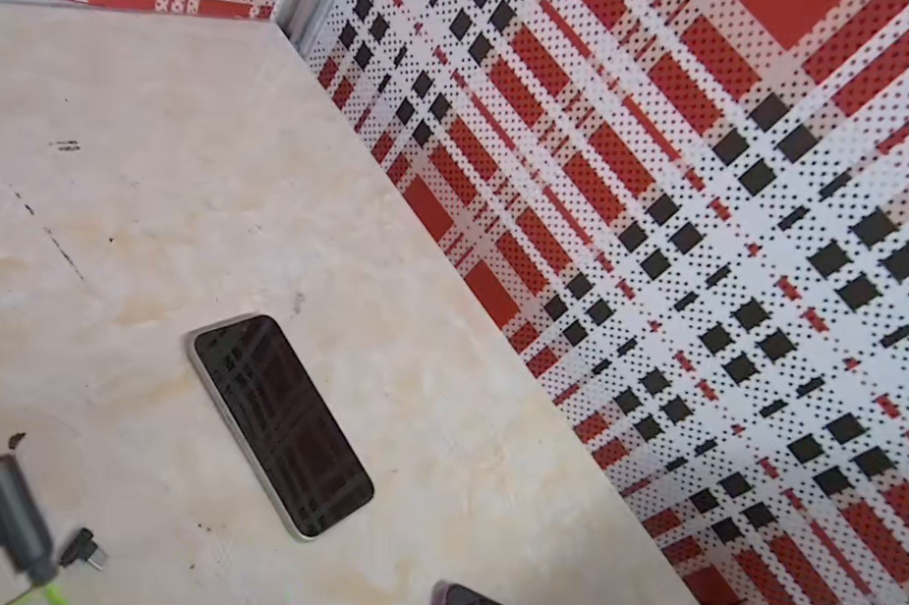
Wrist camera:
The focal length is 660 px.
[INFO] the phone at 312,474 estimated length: 14.7 centimetres
